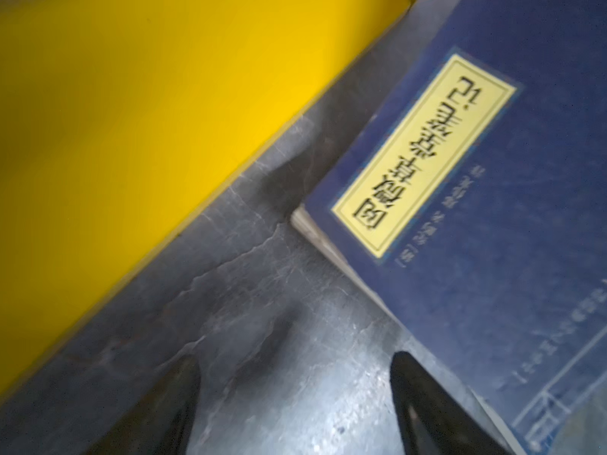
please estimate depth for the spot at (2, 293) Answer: Approximately 9.2cm.
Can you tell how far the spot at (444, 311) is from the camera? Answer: Approximately 10.0cm.
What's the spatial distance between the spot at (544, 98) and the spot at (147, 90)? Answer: Approximately 16.8cm.
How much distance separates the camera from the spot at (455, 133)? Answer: Approximately 10.6cm.
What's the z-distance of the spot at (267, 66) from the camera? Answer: Approximately 14.5cm.
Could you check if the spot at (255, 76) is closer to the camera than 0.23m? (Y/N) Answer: Y.
